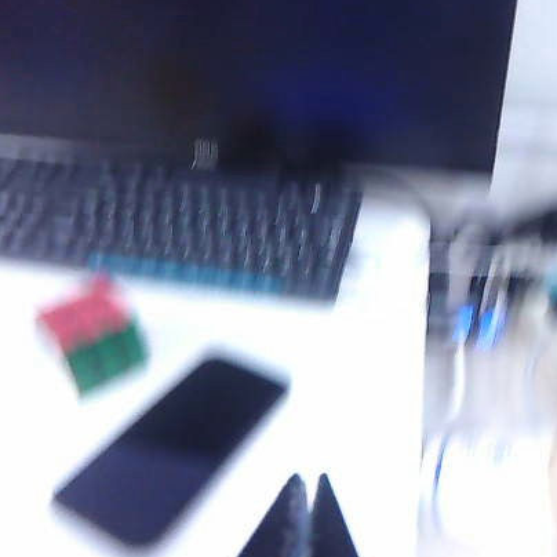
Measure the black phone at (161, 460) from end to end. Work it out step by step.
Actual size ≈ 14.0 cm
Endpoints: (97, 525), (251, 371)
Size in the image = √((251 − 97)² + (525 − 371)²) = 218 px
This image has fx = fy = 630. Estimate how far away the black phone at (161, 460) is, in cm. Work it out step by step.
Depth = focal length × actual size / size in the image = 630 × 14.0 / 218 = 40.5 cm
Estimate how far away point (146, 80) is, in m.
0.572
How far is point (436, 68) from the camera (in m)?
0.513
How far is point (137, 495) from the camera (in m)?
0.390
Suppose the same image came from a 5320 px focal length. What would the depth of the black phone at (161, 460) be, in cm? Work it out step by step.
Depth = focal length × actual size / size in the image = 5320 × 14.0 / 218 = 341.7 cm
